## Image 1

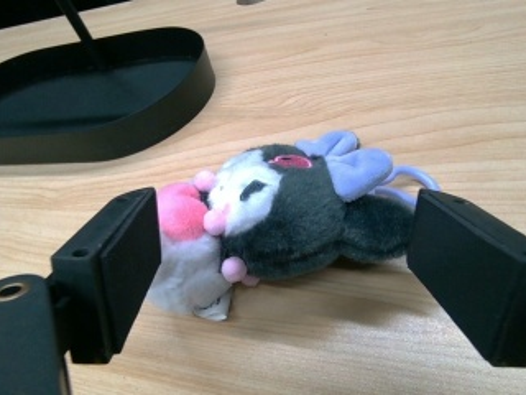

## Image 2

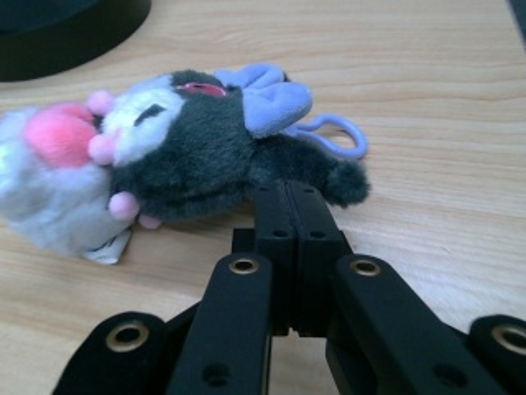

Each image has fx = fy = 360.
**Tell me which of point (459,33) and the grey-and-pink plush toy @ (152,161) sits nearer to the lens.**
the grey-and-pink plush toy @ (152,161)

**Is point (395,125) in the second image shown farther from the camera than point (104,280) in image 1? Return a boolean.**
true

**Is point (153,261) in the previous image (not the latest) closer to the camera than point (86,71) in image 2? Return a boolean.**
true

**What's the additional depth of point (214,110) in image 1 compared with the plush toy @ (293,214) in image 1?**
145 millimetres

